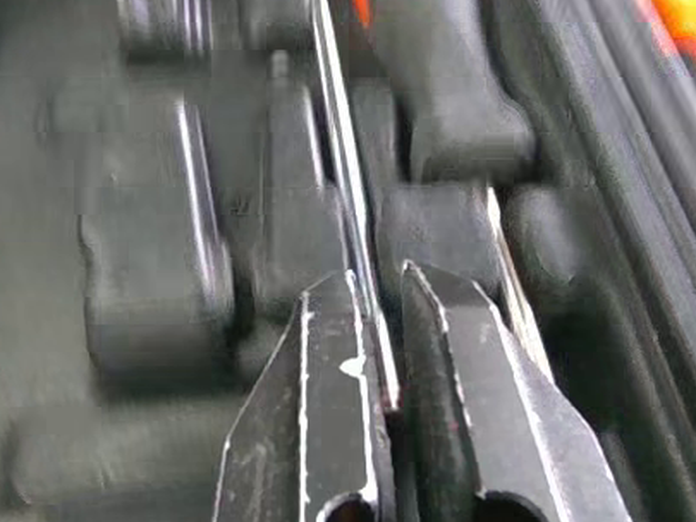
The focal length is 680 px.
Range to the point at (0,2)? Around 14.6 cm
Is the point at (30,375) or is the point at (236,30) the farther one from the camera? The point at (236,30)
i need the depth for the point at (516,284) Around 10.9 cm
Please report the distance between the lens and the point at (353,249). Around 10.8 cm
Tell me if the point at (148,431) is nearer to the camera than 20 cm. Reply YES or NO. YES
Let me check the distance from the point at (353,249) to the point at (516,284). Around 2.6 cm
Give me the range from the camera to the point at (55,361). Around 10.8 cm
